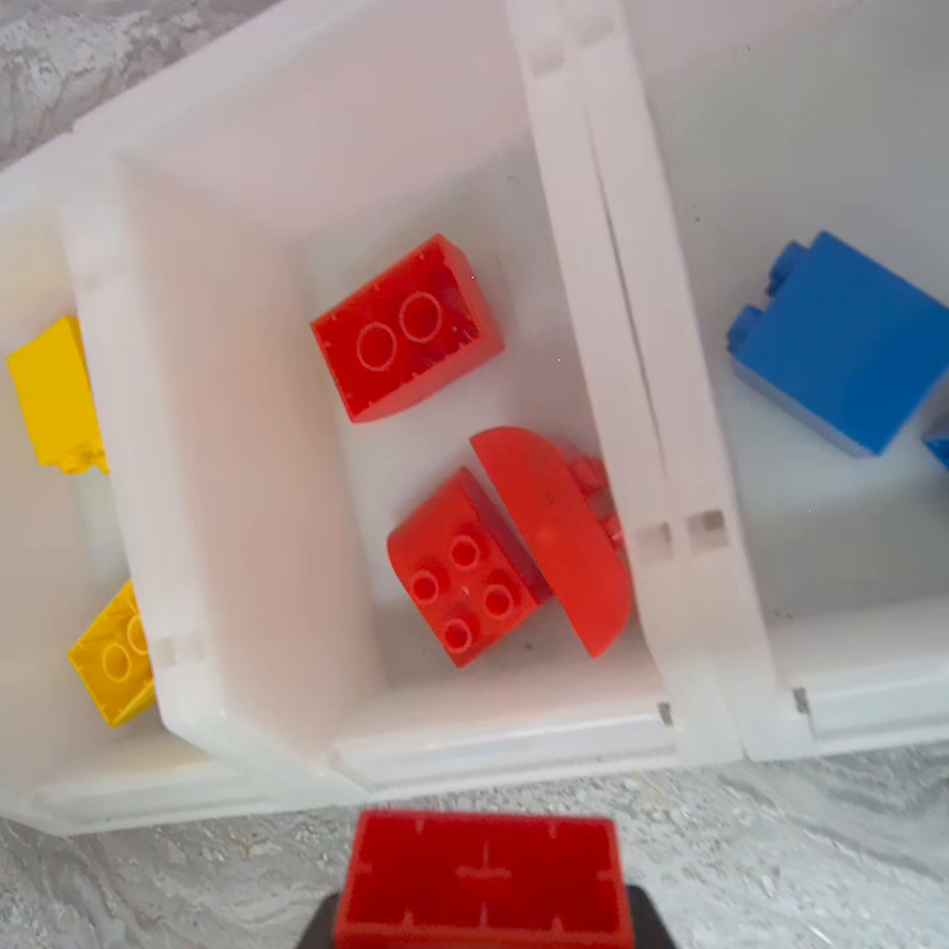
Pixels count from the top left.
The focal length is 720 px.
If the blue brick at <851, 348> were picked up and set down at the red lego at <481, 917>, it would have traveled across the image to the left.
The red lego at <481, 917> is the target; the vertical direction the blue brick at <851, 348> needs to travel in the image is down.
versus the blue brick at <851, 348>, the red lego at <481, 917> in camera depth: closer
